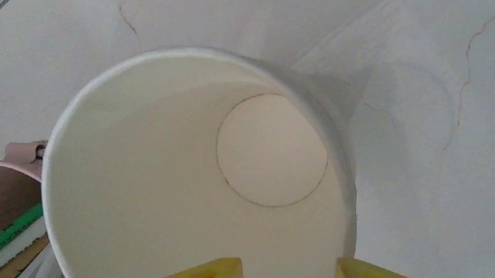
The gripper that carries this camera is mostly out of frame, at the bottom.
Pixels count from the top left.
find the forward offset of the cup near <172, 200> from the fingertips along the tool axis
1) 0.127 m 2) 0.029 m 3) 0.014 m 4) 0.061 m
4
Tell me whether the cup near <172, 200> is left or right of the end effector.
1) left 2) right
1
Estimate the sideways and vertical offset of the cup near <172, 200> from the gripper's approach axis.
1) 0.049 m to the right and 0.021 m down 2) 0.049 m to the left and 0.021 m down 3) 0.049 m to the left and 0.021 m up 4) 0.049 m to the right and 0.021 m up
2
